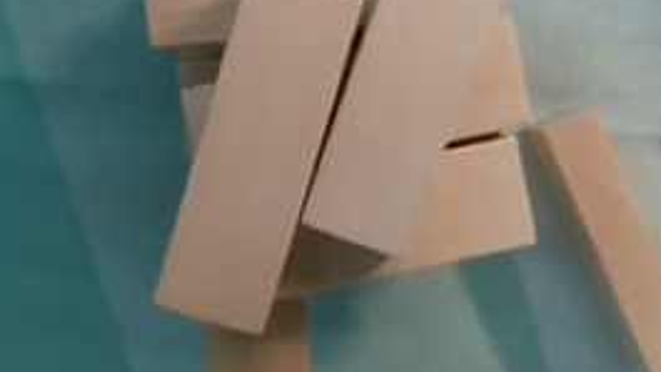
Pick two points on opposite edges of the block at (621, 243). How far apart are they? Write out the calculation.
Real size ≈ 1.8 cm
Edge pixels: (585, 261), (648, 231)
Size in pixels = sqrt((648 - 585)^2 + (261 - 231)^2) = 70 px
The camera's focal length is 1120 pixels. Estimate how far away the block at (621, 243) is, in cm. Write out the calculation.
Depth = focal length * real size / size in pixels = 1120 * 1.8 / 70 = 28.8 cm
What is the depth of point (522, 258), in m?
0.327
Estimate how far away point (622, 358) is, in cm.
33.1
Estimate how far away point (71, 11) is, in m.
0.322
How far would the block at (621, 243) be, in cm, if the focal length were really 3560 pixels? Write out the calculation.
Depth = focal length * real size / size in pixels = 3560 * 1.8 / 70 = 91.5 cm
